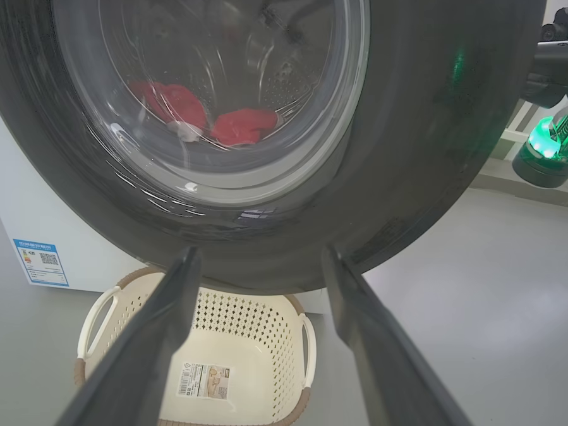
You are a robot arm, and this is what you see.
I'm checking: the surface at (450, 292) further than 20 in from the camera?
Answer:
yes
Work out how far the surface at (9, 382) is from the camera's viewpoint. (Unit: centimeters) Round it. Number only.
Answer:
44
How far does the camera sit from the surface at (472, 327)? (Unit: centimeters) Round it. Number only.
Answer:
76
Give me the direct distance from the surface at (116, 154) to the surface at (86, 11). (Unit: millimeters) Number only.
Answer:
162
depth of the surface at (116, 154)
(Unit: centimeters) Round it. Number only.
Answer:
37
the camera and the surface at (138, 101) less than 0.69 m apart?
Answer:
yes
